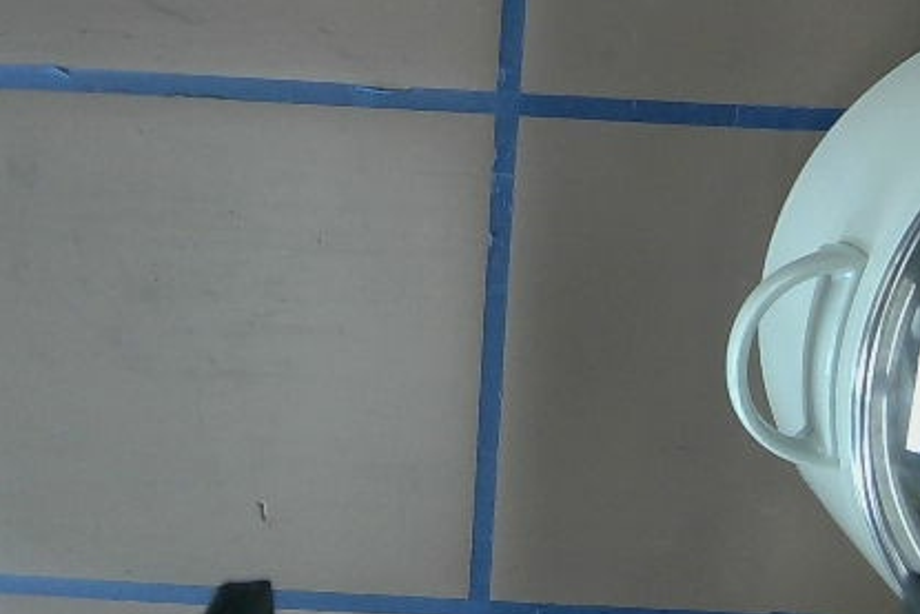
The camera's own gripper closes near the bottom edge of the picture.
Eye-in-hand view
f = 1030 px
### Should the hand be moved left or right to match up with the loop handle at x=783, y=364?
right

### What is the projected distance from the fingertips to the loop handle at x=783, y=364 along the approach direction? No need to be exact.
8 inches

